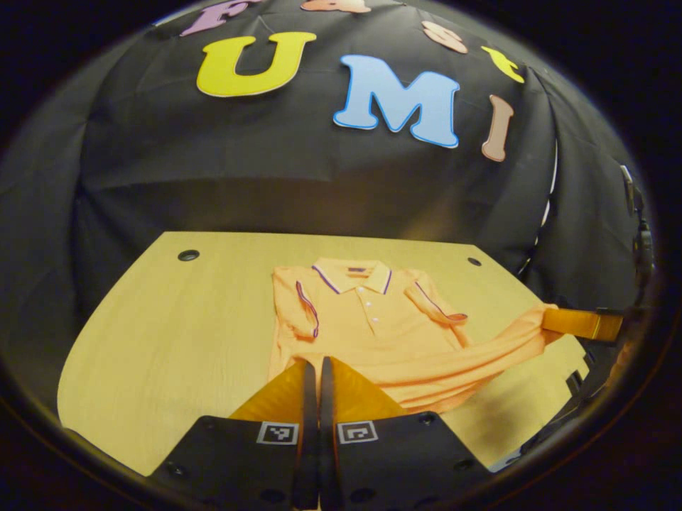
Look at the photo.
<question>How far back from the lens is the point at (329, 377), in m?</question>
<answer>0.113</answer>
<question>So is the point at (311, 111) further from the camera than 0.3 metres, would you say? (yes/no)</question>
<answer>yes</answer>
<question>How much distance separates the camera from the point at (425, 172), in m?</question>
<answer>0.629</answer>
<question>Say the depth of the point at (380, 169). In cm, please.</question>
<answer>61.0</answer>
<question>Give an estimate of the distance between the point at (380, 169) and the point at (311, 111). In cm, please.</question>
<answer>26.9</answer>
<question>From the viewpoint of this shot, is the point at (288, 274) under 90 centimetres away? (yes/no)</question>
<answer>yes</answer>
